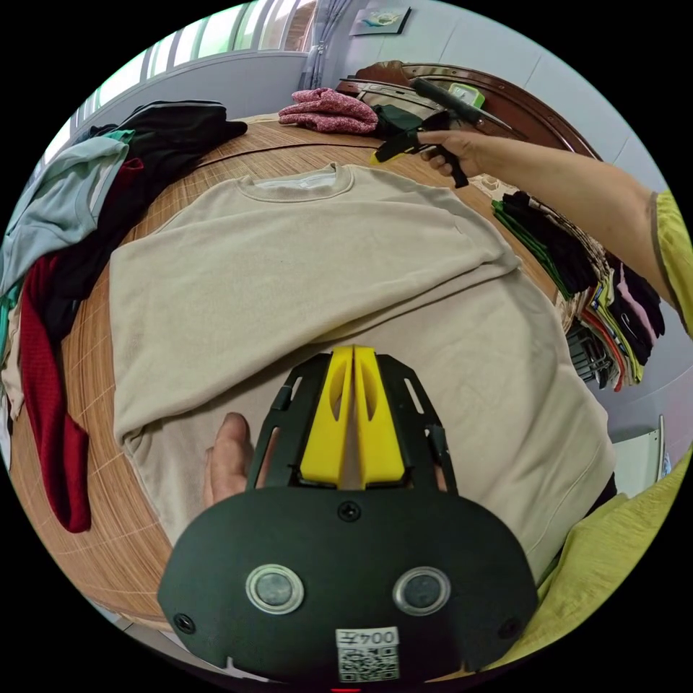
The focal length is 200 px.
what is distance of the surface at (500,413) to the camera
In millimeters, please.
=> 165 millimeters
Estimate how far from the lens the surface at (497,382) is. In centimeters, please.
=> 17.9 centimeters
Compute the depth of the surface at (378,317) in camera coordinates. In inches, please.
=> 6.6 inches
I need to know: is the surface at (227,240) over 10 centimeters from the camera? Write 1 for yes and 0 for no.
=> 1
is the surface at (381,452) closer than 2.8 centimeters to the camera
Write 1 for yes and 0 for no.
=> 0
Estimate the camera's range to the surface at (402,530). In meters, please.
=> 0.041 meters
